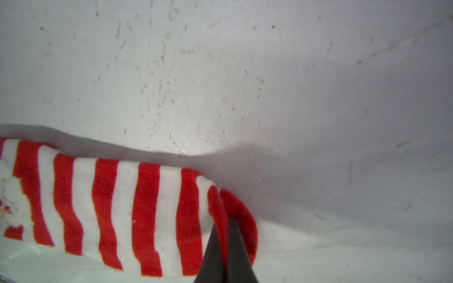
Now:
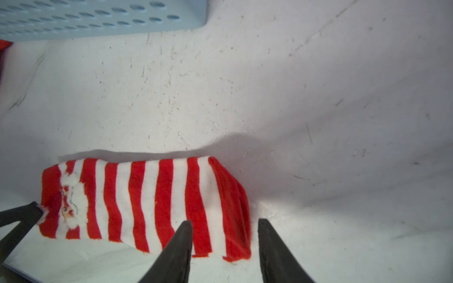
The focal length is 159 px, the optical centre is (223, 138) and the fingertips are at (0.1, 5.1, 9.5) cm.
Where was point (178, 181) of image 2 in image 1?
[166, 197]
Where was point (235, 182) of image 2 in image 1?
[244, 213]
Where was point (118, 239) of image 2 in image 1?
[78, 251]
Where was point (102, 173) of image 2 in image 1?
[49, 168]
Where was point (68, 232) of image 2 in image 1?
[8, 230]
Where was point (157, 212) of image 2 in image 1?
[135, 233]
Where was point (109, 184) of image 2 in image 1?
[61, 184]
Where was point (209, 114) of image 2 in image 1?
[219, 120]
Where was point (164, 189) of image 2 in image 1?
[146, 205]
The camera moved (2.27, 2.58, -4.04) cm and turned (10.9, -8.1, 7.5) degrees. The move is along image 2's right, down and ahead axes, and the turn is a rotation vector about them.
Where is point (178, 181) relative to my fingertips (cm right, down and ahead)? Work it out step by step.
In image 1: (166, 197)
Lens distortion: small
With the camera's turn undone = (166, 197) rotated by (-10.9, 8.1, -7.5) degrees = (197, 238)
Parallax in y = 238 - 181 = 57 px
Pixels from centre = 238 - 138 = 100 px
Depth = (focal length * move down - pixels from centre * move ahead) / parallax = (159 * 2.58 - 100 * (-4.04)) / 57 = (410.22 - (-404)) / 57 = 814.22 / 57 = 14.3 cm
Right of the camera ≈ -4.1 cm
Down from the camera ≈ 3.6 cm
Offset = (right, down, depth) - fingertips = (-4.1, 3.6, 14.3) - (0.1, 5.1, 9.5) = (-4.2, -1.5, 4.8) cm
If I closed now, would that point be between the fingertips? no
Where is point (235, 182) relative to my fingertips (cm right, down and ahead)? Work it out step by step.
In image 1: (244, 213)
Lens distortion: small
With the camera's turn undone = (244, 213) rotated by (-10.9, 8.1, -7.5) degrees = (285, 252)
Parallax in y = 252 - 182 = 70 px
Pixels from centre = 252 - 138 = 114 px
Depth = (focal length * move down - pixels from centre * move ahead) / parallax = (159 * 2.58 - 114 * (-4.04)) / 70 = (410.22 - (-460.56)) / 70 = 870.78 / 70 = 12.4 cm
Right of the camera ≈ 0.9 cm
Down from the camera ≈ 3.2 cm
Offset = (right, down, depth) - fingertips = (0.9, 3.2, 12.4) - (0.1, 5.1, 9.5) = (0.8, -1.9, 2.9) cm
If I closed now, would that point be between the fingertips? no
